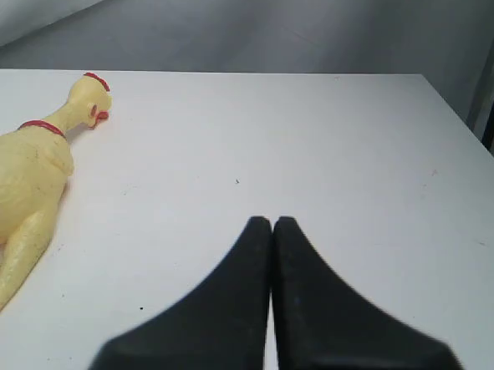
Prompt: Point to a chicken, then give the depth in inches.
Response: (34,178), 13.9 inches

